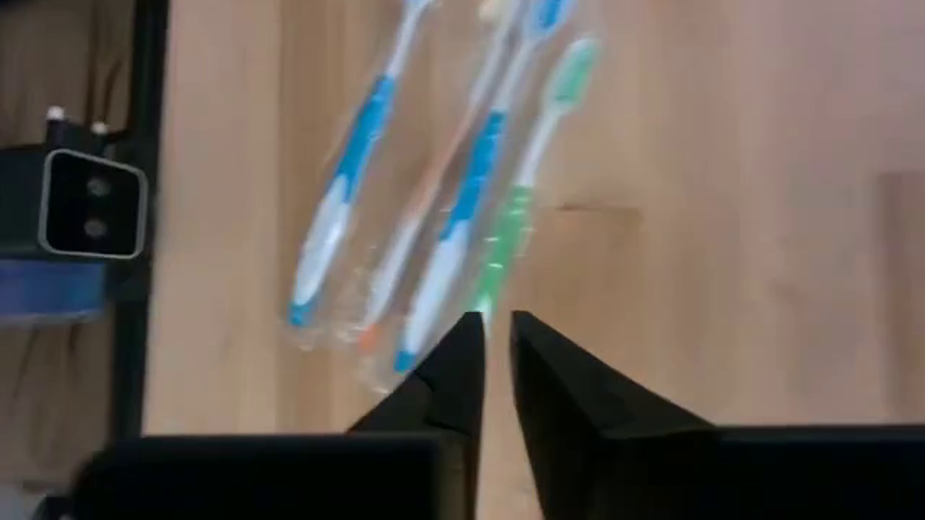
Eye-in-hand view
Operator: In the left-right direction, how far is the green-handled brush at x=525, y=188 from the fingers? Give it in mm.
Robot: right by 17 millimeters
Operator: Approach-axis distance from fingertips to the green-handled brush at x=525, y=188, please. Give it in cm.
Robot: 10.4 centimeters
